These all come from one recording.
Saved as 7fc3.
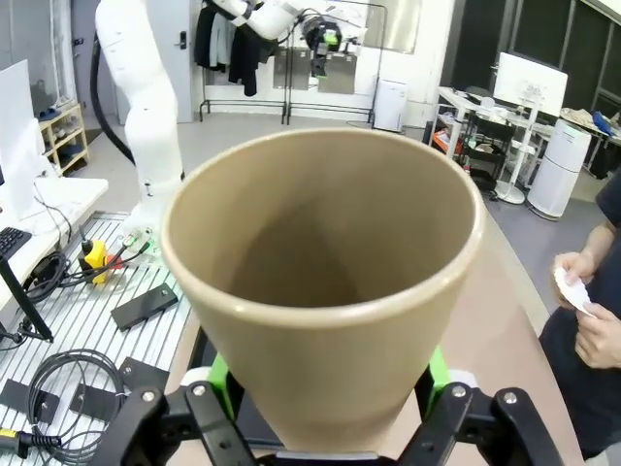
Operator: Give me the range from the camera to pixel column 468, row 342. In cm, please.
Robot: 50.6 cm
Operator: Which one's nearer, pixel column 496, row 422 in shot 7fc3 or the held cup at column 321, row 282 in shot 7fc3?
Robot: Pixel column 496, row 422 in shot 7fc3
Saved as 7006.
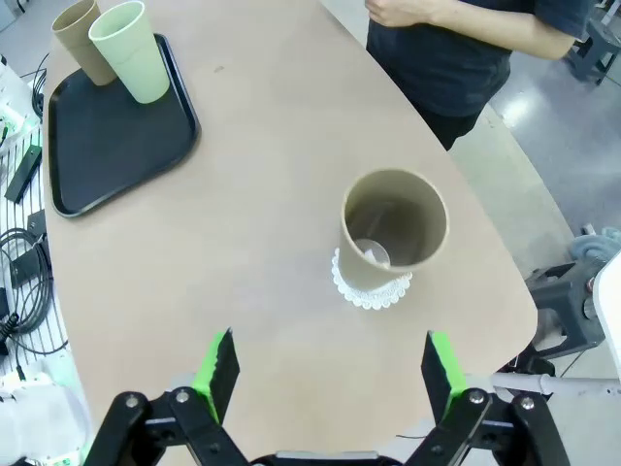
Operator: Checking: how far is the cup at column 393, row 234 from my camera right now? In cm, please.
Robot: 38.1 cm
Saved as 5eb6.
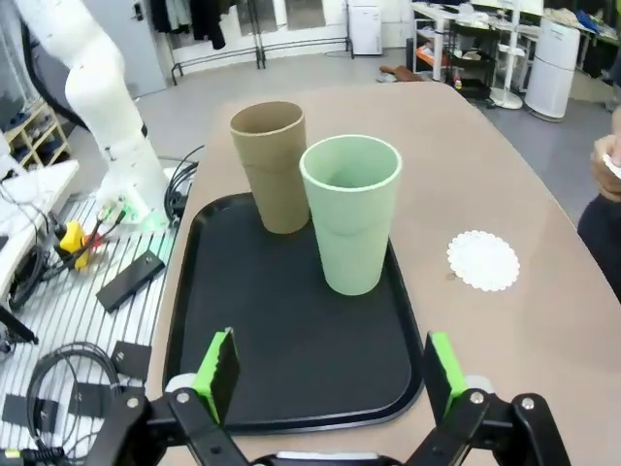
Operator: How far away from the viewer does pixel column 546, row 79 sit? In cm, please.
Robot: 215.2 cm
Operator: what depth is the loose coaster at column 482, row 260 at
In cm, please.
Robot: 40.4 cm
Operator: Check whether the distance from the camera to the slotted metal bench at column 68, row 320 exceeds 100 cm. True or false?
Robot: False
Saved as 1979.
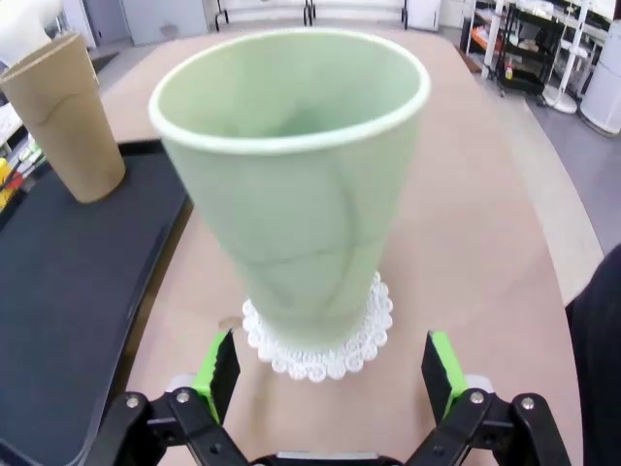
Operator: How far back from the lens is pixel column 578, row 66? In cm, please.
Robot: 202.8 cm
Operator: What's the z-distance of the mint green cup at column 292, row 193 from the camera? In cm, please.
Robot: 8.8 cm
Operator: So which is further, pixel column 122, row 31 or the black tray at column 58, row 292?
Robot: Pixel column 122, row 31
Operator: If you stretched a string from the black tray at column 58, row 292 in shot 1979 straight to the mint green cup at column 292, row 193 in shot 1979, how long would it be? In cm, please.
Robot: 26.1 cm
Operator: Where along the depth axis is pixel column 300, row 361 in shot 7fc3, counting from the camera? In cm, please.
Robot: 6.7 cm
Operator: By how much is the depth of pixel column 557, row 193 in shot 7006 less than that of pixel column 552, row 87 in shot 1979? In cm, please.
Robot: 70.9 cm
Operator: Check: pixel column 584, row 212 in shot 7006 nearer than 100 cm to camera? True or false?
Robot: False
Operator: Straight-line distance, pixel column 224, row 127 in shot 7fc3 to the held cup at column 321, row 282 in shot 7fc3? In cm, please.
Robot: 396.9 cm
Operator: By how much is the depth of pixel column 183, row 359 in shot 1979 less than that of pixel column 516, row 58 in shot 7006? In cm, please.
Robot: 154.7 cm
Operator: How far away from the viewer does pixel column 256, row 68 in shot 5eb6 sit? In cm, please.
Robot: 356.7 cm
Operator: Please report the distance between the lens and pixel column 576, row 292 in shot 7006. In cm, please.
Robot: 89.2 cm
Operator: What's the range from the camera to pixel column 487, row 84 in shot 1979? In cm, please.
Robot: 225.6 cm
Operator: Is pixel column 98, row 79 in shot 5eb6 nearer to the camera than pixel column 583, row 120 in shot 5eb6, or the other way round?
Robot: Pixel column 98, row 79 in shot 5eb6
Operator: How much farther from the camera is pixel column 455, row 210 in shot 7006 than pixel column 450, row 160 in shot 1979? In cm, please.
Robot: 12.8 cm
